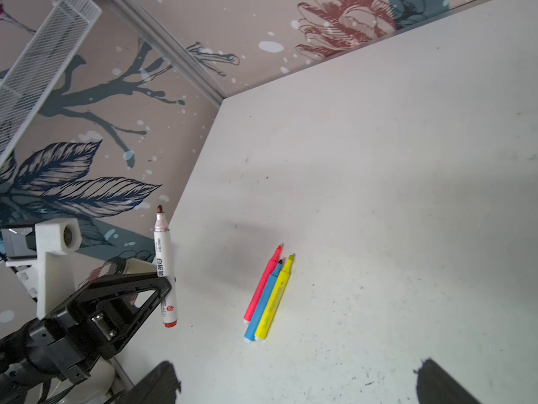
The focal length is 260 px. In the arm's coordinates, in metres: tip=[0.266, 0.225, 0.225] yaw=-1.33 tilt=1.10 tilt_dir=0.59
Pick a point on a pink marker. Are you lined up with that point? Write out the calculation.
Pink marker: pixel (276, 257)
Going straight down, the gripper lands at: (417, 379)
Error right in the picture ≈ -0.174 m
Error up in the picture ≈ 0.161 m
Picture right, in the arm's axes = (cos(yaw), sin(yaw)) = (cos(-1.33), sin(-1.33)) = (0.238, -0.971)
Picture up, in the arm's axes = (-sin(yaw), cos(yaw)) = (0.971, 0.238)
Move = error right × picture right + error up × picture up = -0.174 × (0.238, -0.971) + 0.161 × (0.971, 0.238) = (0.115, 0.207) m
Goal = tip + move = (0.266, 0.225) + (0.115, 0.207) = (0.381, 0.432) m
Length of the move = √(0.115² + 0.207²) = 0.237 m
Lined up (within 0.02 m)? 0.237 ≥ 0.02, so no
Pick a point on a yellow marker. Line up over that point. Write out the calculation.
Yellow marker: pixel (276, 295)
Going straight down, the gripper lands at: (417, 379)
Error right in the picture ≈ -0.170 m
Error up in the picture ≈ 0.104 m
Picture right, in the arm's axes = (cos(yaw), sin(yaw)) = (cos(-1.33), sin(-1.33)) = (0.238, -0.971)
Picture up, in the arm's axes = (-sin(yaw), cos(yaw)) = (0.971, 0.238)
Move = error right × picture right + error up × picture up = -0.170 × (0.238, -0.971) + 0.104 × (0.971, 0.238) = (0.061, 0.190) m
Goal = tip + move = (0.266, 0.225) + (0.061, 0.190) = (0.327, 0.415) m
Length of the move = √(0.061² + 0.190²) = 0.200 m
Lined up before the move (within 0.02 m)? 0.200 ≥ 0.02, so no
